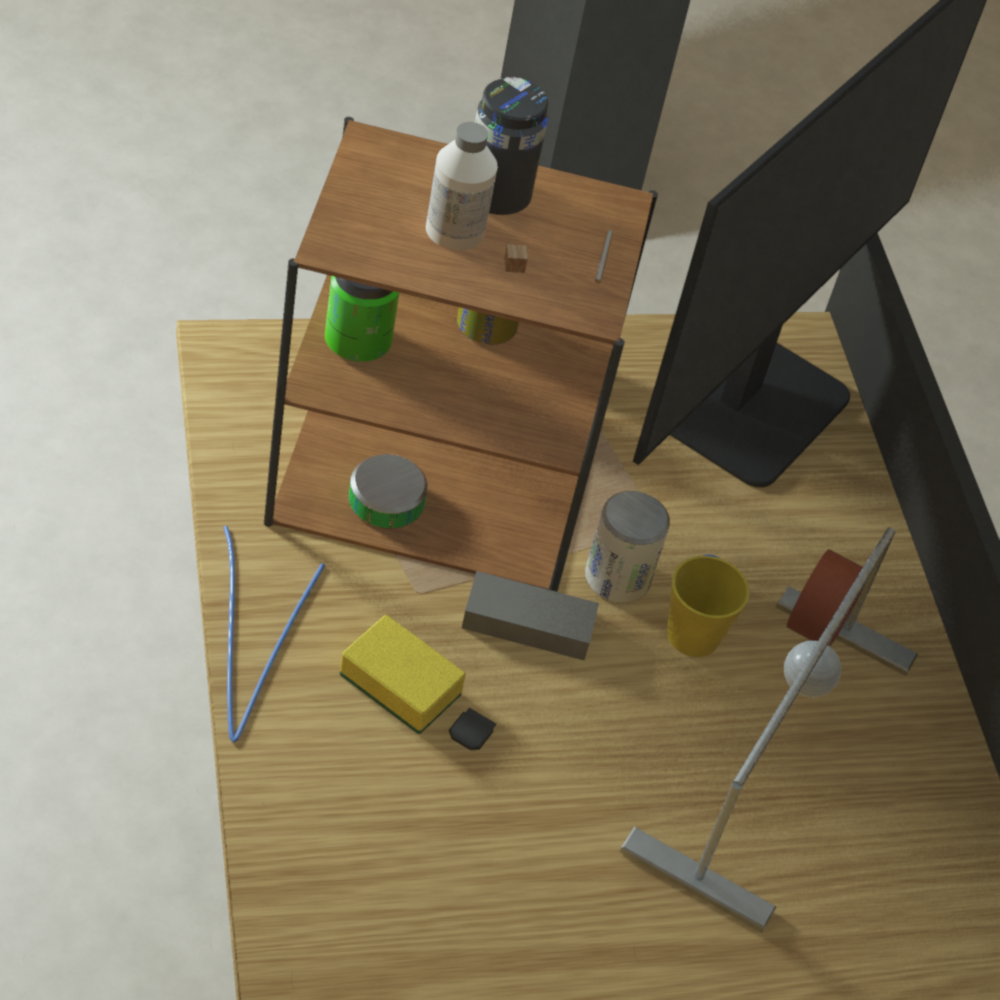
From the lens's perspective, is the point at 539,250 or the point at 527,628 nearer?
the point at 539,250

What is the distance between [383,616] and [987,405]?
1.751 m

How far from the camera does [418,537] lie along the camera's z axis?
2.318 m

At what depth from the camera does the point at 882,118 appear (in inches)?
89.78

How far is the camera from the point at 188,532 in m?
3.205

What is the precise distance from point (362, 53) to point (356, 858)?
230.0cm

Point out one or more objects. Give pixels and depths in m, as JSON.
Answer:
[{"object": "monitor", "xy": [795, 253], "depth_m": 2.293}, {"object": "can", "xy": [388, 491], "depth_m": 2.308}]

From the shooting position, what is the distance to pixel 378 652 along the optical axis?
7.121 ft

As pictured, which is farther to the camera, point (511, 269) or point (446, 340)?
point (446, 340)

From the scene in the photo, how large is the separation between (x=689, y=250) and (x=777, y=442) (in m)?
1.354

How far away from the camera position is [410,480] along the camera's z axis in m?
2.323

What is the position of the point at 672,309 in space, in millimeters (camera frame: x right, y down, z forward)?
(301, -332, 3680)

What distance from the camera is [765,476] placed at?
244.9cm

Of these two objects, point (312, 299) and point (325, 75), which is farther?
point (325, 75)

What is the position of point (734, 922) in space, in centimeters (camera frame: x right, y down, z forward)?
(23.0, 41.4, 206.9)

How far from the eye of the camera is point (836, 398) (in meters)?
2.549

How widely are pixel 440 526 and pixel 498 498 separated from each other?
81mm

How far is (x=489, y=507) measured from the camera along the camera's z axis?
236.1cm
